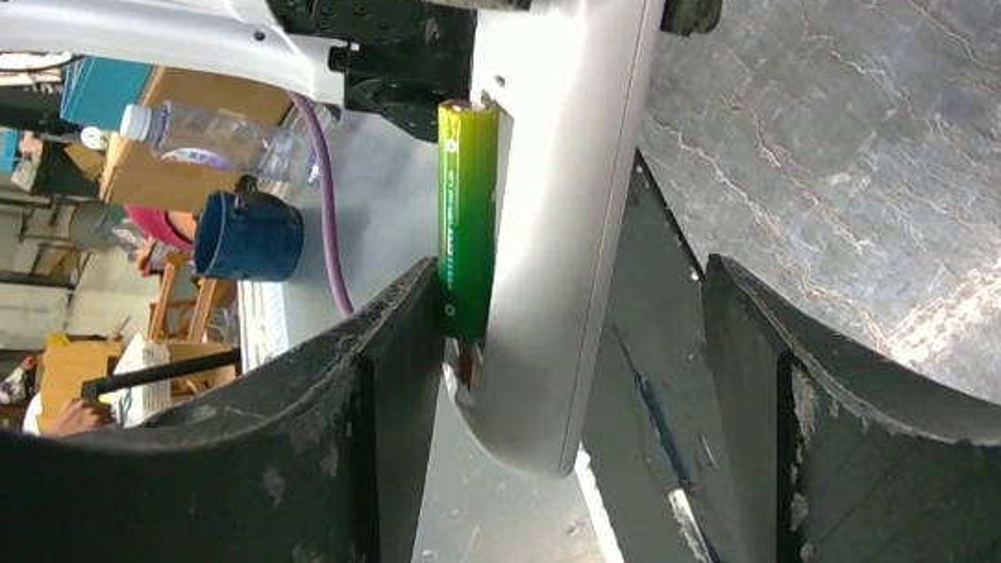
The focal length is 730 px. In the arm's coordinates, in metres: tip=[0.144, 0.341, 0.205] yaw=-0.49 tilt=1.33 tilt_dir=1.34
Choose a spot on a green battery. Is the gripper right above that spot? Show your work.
Green battery: at (467, 143)
Spot straight below the gripper: (574, 269)
Error right in the image ≈ 0.013 m (measured in the arm's xy plane; from this camera angle, the point appears left of the landing spot)
Error up in the image ≈ 0.014 m
Image right, in the arm's axes = (cos(yaw), sin(yaw)) = (cos(-0.49), sin(-0.49)) = (0.882, -0.471)
Image up, in the arm's axes = (-sin(yaw), cos(yaw)) = (0.471, 0.882)
Move = error right × image right + error up × image up = 0.013 × (0.882, -0.471) + 0.014 × (0.471, 0.882) = (0.018, 0.006) m
Goal = tip + move = (0.144, 0.341) + (0.018, 0.006) = (0.162, 0.347) m
Distance to move = √(0.018² + 0.006²) = 0.019 m
Lined up (within 0.02 m)? 0.019 < 0.02, so yes
